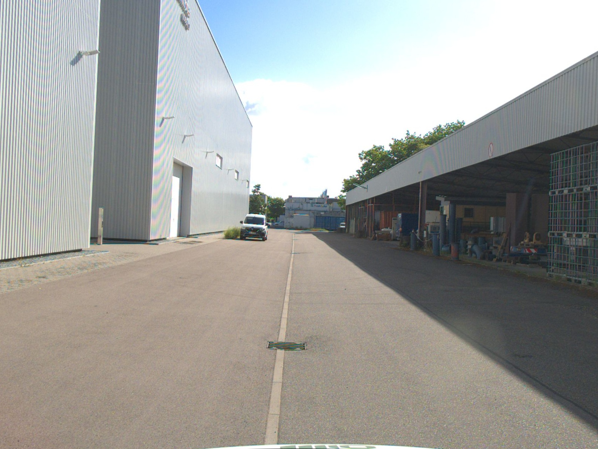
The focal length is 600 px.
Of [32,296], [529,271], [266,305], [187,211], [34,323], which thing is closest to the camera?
[34,323]

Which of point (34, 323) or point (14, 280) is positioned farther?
point (14, 280)

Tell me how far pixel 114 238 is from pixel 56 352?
23484mm

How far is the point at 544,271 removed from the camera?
17.9 m

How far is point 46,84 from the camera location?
16185 mm

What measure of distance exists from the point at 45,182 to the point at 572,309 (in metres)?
13.3

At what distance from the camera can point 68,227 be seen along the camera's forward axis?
59.9ft

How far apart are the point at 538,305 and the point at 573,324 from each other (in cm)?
207

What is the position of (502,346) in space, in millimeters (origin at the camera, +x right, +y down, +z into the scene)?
(2481, 1415, 7381)

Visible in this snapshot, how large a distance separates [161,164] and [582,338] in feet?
82.4

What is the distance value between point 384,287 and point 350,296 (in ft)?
6.41

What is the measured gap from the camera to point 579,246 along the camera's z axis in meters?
16.5

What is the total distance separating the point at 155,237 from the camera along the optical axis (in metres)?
29.8

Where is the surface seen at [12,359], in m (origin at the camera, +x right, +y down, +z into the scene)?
(-2.73, 1.23, 5.76)

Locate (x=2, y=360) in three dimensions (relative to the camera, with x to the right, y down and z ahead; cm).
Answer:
(-283, 123, 576)

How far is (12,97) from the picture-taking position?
1437cm

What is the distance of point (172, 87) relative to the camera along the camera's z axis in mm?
31997

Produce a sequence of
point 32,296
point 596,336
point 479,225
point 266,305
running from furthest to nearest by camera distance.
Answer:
1. point 479,225
2. point 266,305
3. point 32,296
4. point 596,336

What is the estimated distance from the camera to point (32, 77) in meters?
15.3

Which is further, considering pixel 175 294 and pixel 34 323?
pixel 175 294

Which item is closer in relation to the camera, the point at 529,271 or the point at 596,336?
the point at 596,336

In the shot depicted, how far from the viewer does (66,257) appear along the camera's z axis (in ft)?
55.1

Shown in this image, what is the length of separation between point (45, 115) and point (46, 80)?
0.90m
